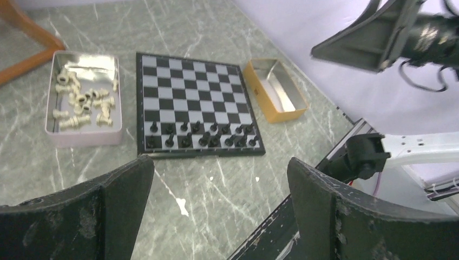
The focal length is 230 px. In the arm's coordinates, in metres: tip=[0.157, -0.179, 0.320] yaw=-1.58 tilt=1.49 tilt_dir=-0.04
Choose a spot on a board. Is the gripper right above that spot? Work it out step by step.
Board: at (191, 90)
Spot straight below the gripper: (157, 239)
Offset right in the image ≈ 0.021 m
Offset up in the image ≈ 0.330 m
Image right, in the arm's axes = (cos(yaw), sin(yaw)) = (cos(-1.58), sin(-1.58)) = (-0.009, -1.000)
Image up, in the arm's axes = (-sin(yaw), cos(yaw)) = (1.000, -0.009)
Move = offset right * image right + offset up * image up = 0.021 * (-0.009, -1.000) + 0.330 * (1.000, -0.009) = (0.330, -0.024) m
Goal = tip + move = (0.157, -0.179) + (0.330, -0.024) = (0.487, -0.203) m
Length of the move = sqrt(0.330^2 + (-0.024)^2) = 0.331 m
Lined up (within 0.02 m)? 0.331 >= 0.02, so no
